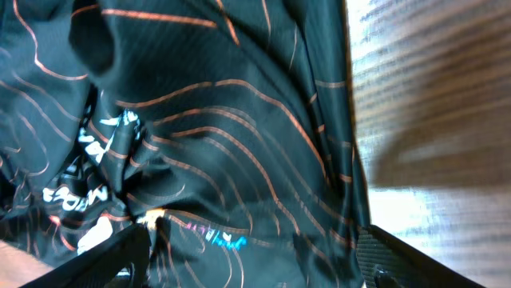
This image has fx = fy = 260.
* **remaining stroke from the jaw tips to the cloth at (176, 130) (m):** 0.02
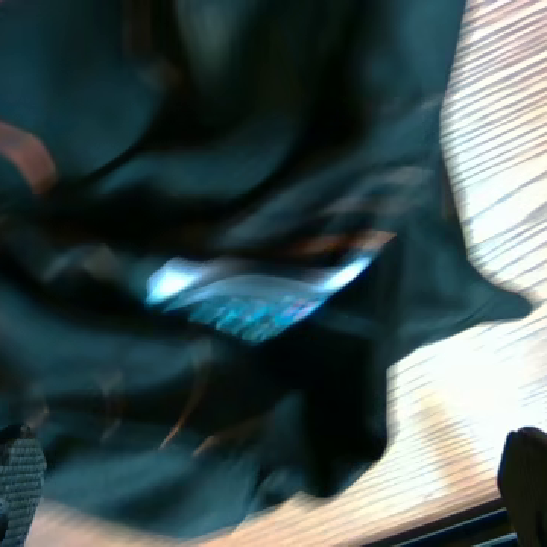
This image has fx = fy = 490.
* **remaining stroke from the jaw tips to the cloth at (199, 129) (m):** 0.07
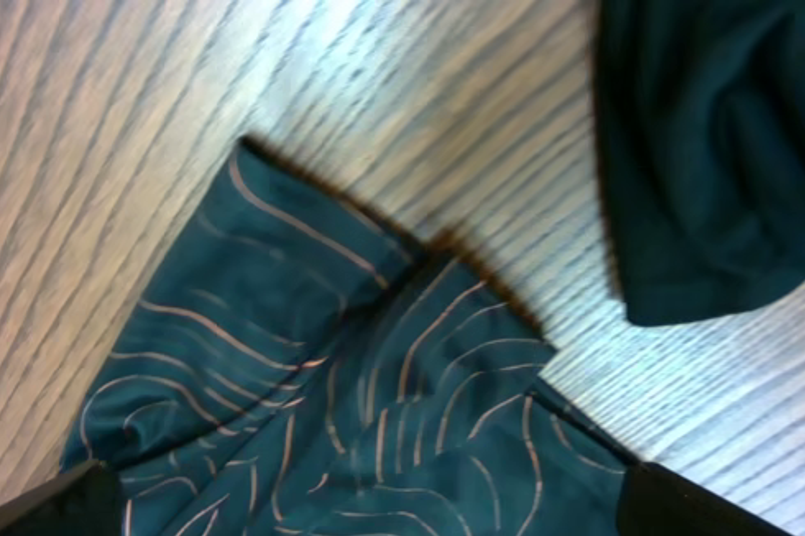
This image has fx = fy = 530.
* **remaining stroke from the jaw tips to the cloth at (321, 426) (m):** 0.09
